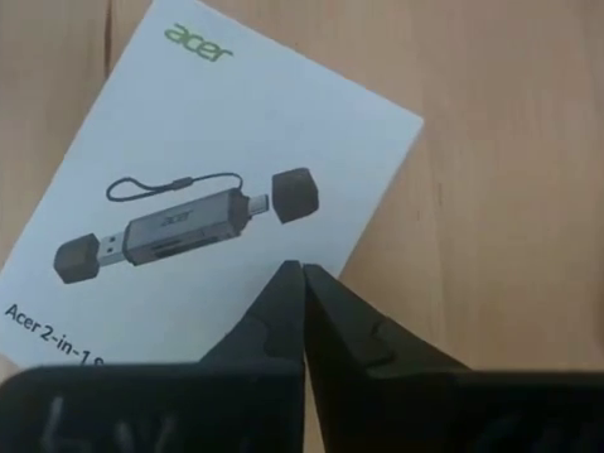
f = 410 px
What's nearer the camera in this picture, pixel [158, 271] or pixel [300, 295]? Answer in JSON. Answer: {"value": "pixel [300, 295]"}
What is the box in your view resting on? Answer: A wooden surface
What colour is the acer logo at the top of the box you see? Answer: The logo is green.
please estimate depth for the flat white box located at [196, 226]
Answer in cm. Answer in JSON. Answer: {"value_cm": 11.0}
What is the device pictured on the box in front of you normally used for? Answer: Reading memory cards
